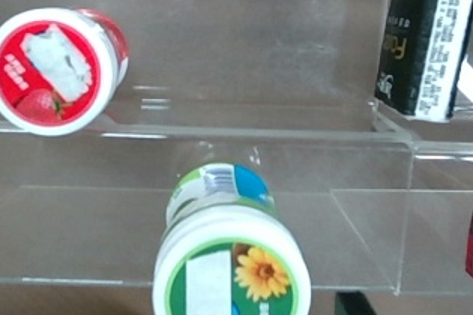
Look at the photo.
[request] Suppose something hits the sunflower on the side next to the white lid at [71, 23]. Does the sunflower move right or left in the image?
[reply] right
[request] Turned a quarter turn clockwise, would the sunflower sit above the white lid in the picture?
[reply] no
